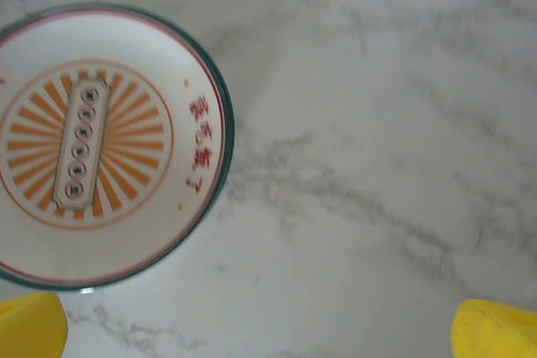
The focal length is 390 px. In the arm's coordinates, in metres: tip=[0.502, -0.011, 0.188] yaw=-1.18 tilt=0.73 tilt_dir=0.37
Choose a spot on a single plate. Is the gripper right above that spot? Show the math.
Single plate: pixel (84, 145)
Spot straight below the gripper: (254, 292)
Gap right in the picture ~ -0.121 m
Gap up in the picture ~ 0.101 m
Picture right, in the arm's axes = (cos(yaw), sin(yaw)) = (cos(-1.18), sin(-1.18)) = (0.381, -0.925)
Picture up, in the arm's axes = (-sin(yaw), cos(yaw)) = (0.925, 0.381)
Move = gap right * picture right + gap up * picture up = -0.121 * (0.381, -0.925) + 0.101 * (0.925, 0.381) = (0.047, 0.150) m
Target = tip + move = (0.502, -0.011) + (0.047, 0.150) = (0.549, 0.139) m
Length of the move = sqrt(0.047**2 + 0.150**2) = 0.157 m
Lined up (within 0.02 m)? 0.157 >= 0.02, so no
